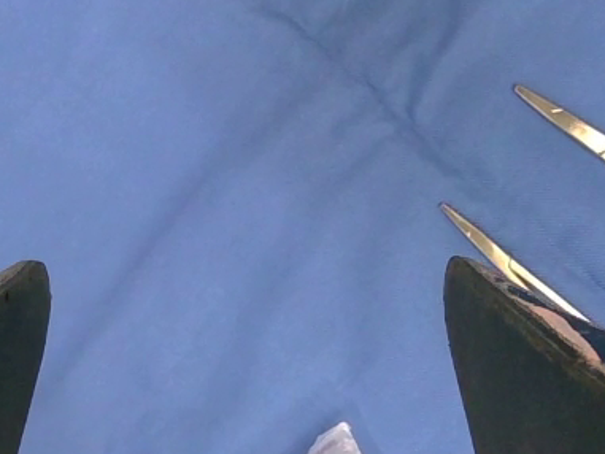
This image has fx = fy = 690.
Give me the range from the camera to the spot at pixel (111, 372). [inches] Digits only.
13.4
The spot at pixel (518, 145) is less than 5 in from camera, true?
No.
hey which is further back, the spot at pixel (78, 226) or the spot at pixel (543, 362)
spot at pixel (78, 226)
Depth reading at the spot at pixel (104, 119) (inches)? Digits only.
12.9
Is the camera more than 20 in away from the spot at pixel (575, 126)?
No.
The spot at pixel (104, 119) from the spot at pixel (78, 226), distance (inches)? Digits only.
2.2
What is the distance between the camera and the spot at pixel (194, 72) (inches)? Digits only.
12.4
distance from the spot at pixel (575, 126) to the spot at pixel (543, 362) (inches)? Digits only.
8.3
